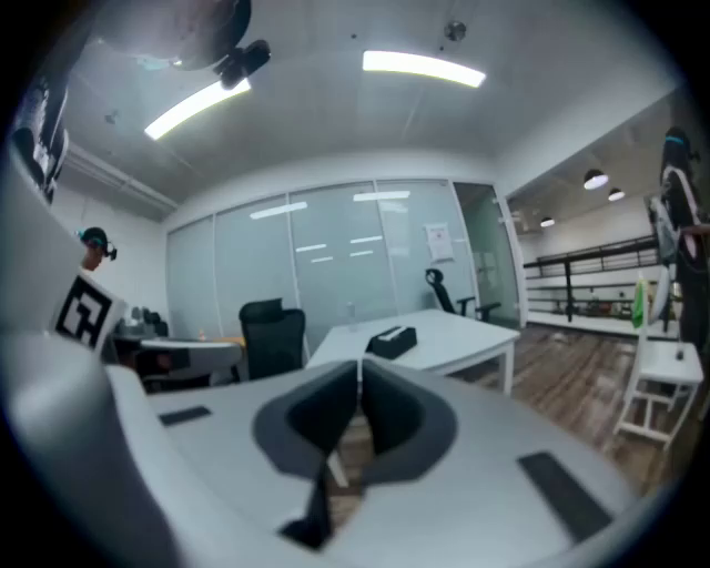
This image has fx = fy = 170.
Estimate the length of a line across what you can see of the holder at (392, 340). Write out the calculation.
Actual size ≈ 23.6 cm
Edges: (372, 353), (416, 331)
Apparent size = √((416 − 372)² + (353 − 331)²) = 49 px
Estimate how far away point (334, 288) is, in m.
1.805
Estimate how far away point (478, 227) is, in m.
2.164
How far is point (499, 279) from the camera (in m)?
2.146
